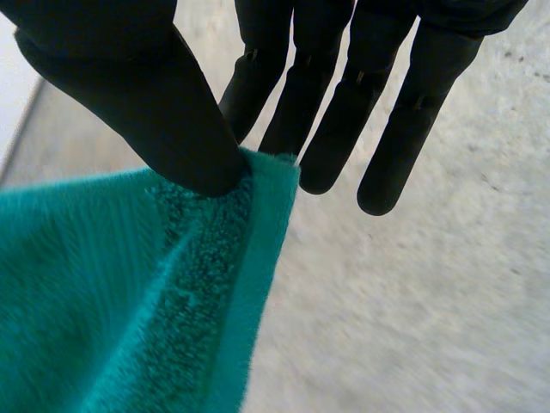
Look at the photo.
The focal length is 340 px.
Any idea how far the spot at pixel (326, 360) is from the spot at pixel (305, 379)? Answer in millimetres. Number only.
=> 54
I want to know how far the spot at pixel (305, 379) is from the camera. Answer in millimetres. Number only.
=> 605
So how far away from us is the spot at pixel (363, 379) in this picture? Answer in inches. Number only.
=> 22.8
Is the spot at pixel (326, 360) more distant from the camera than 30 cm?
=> yes
